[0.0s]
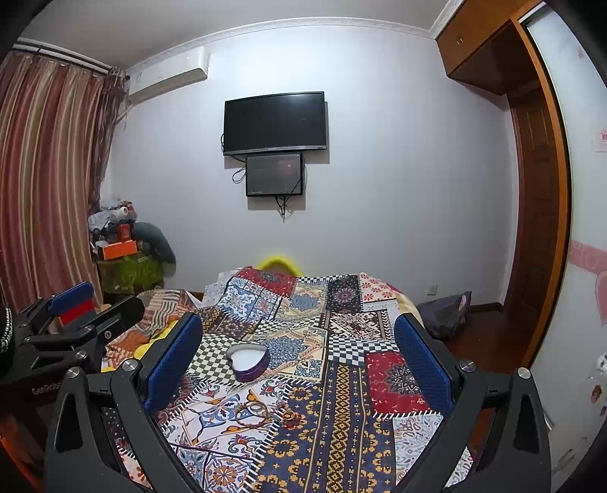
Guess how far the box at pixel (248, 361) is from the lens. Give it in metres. 0.5 m.
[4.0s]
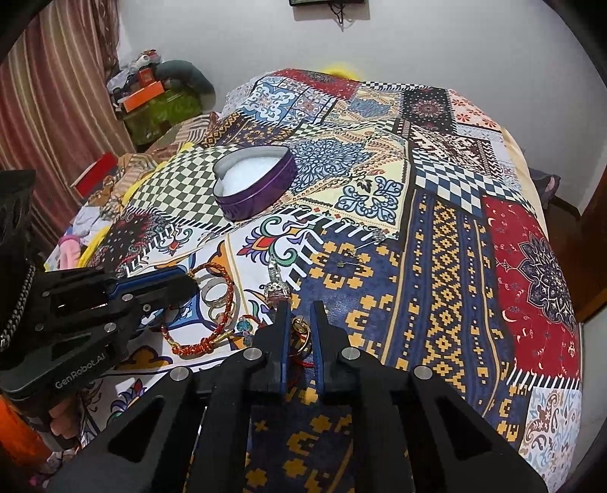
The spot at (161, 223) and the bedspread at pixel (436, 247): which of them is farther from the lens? The spot at (161, 223).
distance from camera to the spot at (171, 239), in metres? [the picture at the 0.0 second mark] 1.8 m.
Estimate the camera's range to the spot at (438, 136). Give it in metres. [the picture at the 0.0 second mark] 1.4 m.
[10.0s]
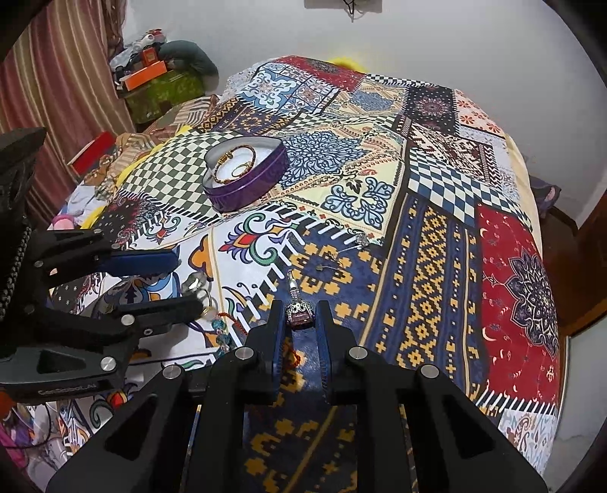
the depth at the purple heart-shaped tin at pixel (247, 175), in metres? 0.2 m.
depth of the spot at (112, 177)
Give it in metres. 0.6 m.
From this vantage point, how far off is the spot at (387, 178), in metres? 0.2 m.
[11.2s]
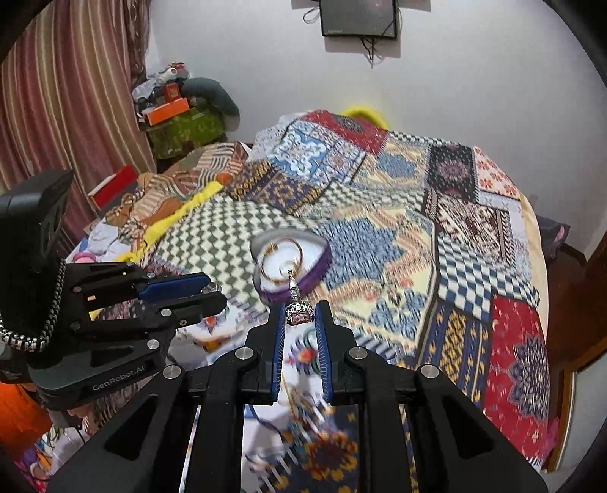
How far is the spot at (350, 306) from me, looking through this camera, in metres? 0.2 m.
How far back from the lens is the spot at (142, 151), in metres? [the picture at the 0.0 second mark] 1.6 m.
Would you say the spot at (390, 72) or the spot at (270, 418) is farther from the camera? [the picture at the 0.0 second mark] The spot at (390, 72).
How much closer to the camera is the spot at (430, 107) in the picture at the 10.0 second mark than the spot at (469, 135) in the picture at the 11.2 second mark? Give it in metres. 0.5 m.
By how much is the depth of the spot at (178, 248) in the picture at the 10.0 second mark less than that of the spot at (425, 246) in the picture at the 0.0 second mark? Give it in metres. 1.4 m.
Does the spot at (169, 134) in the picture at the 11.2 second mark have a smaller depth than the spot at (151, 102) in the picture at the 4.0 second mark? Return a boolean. False
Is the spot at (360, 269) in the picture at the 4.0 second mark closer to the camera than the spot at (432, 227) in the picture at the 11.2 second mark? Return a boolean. True
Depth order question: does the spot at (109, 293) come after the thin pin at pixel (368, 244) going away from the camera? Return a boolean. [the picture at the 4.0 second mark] False
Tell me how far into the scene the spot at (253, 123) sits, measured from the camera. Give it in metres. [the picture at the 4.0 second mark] 0.5 m.
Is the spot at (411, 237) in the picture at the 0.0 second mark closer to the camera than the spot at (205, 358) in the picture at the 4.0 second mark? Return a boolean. False
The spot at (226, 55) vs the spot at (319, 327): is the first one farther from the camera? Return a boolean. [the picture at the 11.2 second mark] True
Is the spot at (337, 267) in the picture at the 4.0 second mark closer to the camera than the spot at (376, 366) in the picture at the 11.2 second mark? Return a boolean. False
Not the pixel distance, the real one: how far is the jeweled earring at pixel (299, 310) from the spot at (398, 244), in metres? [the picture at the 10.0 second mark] 0.1 m.
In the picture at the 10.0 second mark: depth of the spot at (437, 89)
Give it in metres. 0.5 m.
